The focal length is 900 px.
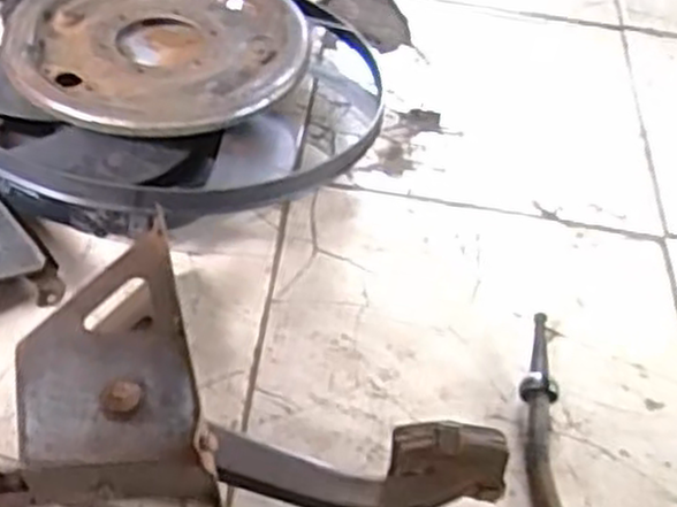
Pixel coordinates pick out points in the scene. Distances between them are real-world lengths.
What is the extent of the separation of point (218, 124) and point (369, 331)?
230 millimetres

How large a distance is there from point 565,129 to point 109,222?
51.9cm

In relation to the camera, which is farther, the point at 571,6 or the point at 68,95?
the point at 571,6

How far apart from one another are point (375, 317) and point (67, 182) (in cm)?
30.0

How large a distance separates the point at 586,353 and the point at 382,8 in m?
0.54

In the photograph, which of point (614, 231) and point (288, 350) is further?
point (614, 231)

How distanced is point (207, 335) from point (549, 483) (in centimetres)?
31.2

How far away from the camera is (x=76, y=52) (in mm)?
860

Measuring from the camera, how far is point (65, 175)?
2.457 feet

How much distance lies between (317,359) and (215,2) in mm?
396

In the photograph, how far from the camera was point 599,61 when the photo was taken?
110.0cm

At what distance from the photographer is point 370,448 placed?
0.73m

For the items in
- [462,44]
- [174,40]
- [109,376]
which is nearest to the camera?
[109,376]

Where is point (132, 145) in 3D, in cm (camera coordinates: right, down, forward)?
(-18.5, -9.7, 79.6)

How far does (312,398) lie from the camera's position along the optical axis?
0.76m

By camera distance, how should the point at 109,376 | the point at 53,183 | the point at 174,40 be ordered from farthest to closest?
the point at 174,40, the point at 53,183, the point at 109,376

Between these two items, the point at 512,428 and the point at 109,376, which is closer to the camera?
the point at 109,376

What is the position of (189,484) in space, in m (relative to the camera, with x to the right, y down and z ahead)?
(-0.109, 0.168, 0.654)

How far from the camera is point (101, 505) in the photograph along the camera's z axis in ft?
2.21

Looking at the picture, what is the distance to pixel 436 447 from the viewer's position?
2.030 feet

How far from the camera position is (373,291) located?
0.85 metres

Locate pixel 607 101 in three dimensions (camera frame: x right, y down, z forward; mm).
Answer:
(311, -176, 1052)

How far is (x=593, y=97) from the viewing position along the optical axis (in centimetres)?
105.6
